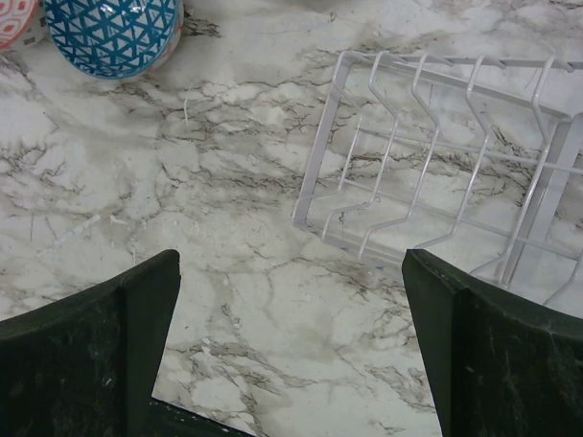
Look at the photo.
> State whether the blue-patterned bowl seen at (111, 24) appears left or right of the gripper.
Left.
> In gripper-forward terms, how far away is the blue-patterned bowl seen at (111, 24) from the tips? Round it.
9 inches.
